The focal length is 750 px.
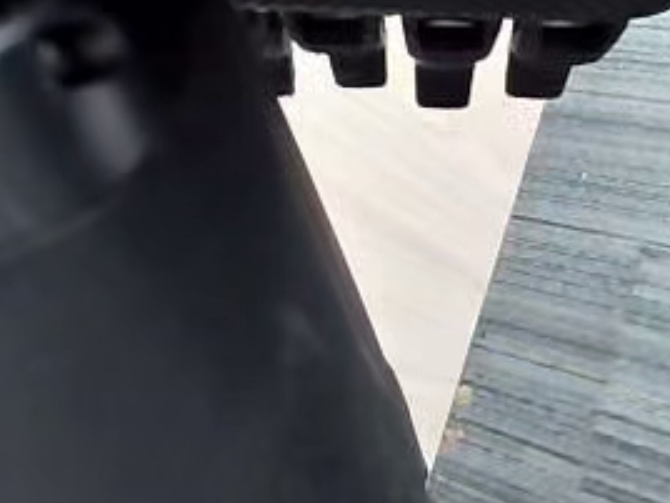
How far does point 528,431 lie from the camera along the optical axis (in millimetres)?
618

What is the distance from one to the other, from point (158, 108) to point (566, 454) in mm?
605

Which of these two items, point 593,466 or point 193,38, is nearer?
point 193,38

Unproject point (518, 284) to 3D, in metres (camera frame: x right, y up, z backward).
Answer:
(0.159, -0.027, -0.646)

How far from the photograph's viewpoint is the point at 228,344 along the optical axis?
0.189ft

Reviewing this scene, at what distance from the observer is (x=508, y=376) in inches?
25.02

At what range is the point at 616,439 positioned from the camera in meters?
0.582

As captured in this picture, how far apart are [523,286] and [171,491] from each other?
1.996 ft

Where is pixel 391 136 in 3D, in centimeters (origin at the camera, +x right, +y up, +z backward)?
(3.2, 6.7, -43.2)

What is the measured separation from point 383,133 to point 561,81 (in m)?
0.300

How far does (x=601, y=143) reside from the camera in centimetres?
63.3

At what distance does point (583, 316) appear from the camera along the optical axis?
0.612 m

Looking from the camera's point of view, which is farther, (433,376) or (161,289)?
(433,376)

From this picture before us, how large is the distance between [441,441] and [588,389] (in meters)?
0.135

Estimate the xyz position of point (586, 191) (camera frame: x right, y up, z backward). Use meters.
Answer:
(0.215, 0.052, -0.632)

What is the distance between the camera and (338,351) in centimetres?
6.3

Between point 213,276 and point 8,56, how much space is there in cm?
1.9

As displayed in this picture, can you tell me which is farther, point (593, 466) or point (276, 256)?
point (593, 466)

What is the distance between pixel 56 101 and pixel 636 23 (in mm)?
678

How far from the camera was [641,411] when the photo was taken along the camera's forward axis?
1.889ft

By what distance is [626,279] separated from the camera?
60.0 cm
